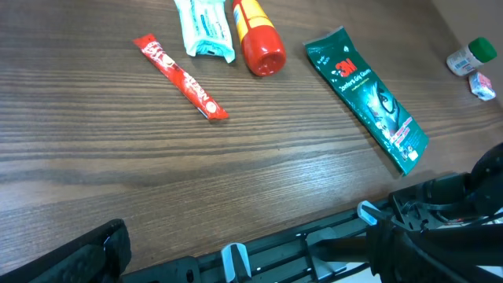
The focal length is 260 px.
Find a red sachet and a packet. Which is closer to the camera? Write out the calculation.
Red sachet: pixel (184, 82), depth ≈ 33.0 cm
Packet: pixel (338, 61), depth ≈ 47.6 cm
Depths: 33.0 < 47.6
Answer: red sachet
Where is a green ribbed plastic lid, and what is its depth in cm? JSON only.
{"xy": [481, 47], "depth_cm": 61.3}
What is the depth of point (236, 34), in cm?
42.3
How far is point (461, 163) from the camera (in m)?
0.533
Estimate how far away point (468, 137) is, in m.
0.585
